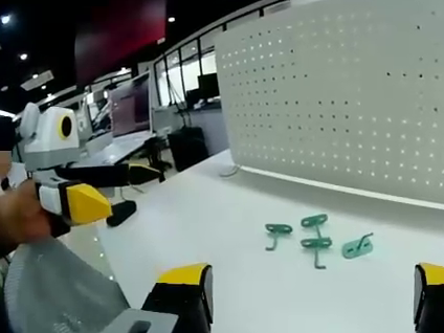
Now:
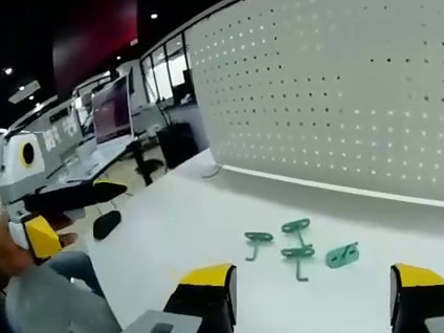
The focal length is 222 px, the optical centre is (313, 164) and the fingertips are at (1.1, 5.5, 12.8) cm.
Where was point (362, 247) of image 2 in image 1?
[375, 240]
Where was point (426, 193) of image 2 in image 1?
[434, 196]
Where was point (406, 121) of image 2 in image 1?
[418, 130]
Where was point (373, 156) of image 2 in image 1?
[386, 161]
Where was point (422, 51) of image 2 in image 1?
[433, 68]
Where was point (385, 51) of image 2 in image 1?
[399, 66]
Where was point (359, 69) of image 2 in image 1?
[375, 82]
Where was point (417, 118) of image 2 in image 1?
[427, 127]
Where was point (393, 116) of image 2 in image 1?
[406, 125]
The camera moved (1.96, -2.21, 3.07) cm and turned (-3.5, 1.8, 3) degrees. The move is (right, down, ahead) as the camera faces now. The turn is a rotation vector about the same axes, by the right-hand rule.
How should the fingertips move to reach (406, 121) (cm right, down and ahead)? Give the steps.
Same point in image 1: (418, 130)
Lens distortion: too large to triangulate
Estimated depth ~ 29.5 cm
Right of the camera ~ 13.5 cm
Down from the camera ~ -6.2 cm
From the fingertips = (right, down, depth) - fingertips = (13.5, -6.2, 29.5) - (1.1, 5.5, 12.8) = (12.4, -11.7, 16.7) cm
Between the fingers? no
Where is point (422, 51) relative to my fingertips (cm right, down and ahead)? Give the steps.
Same point in image 1: (433, 68)
Lens distortion: too large to triangulate
Estimated depth ~ 23.8 cm
Right of the camera ~ 14.3 cm
Down from the camera ~ -14.8 cm
From the fingertips = (right, down, depth) - fingertips = (14.3, -14.8, 23.8) - (1.1, 5.5, 12.8) = (13.2, -20.3, 11.0) cm
Between the fingers? no
